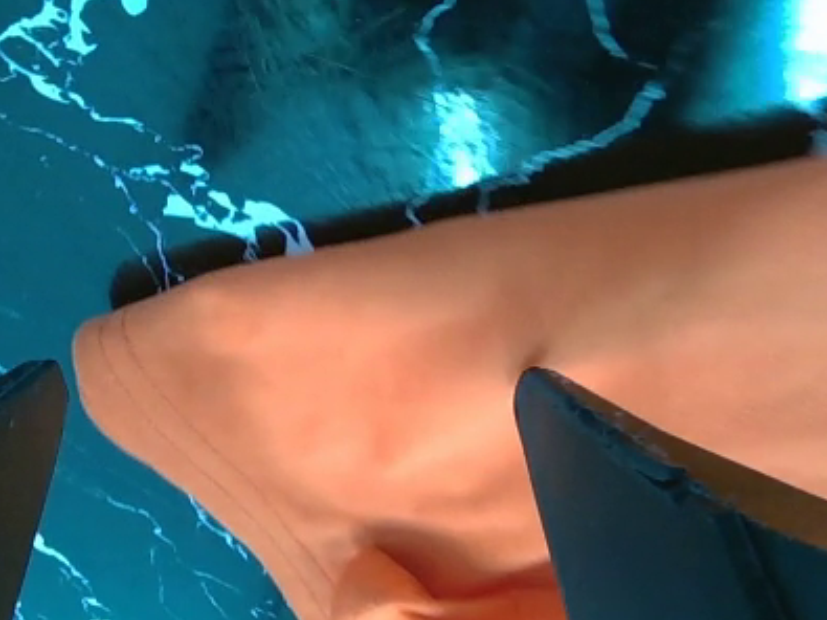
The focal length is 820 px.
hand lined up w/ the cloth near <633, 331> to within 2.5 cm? nope
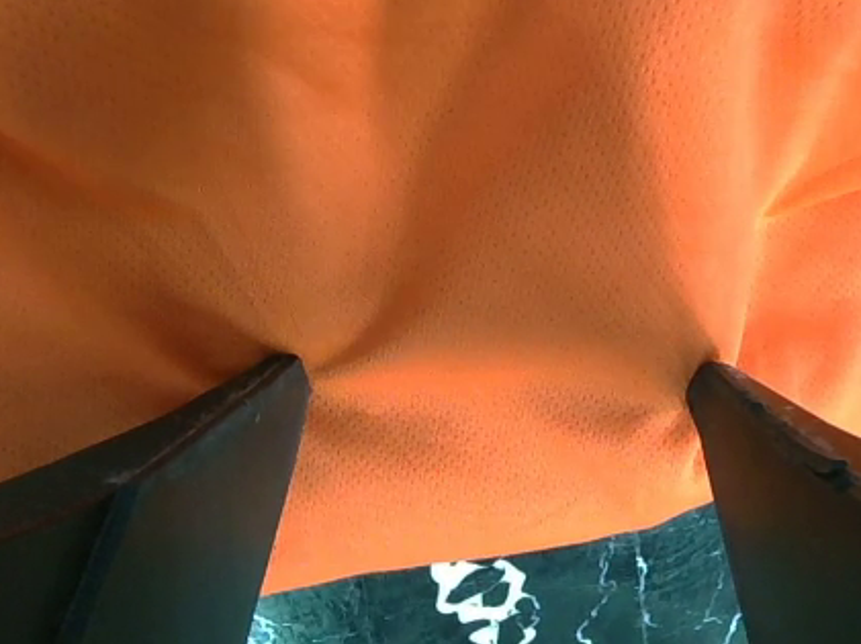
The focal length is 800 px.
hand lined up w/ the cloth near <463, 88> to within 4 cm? nope
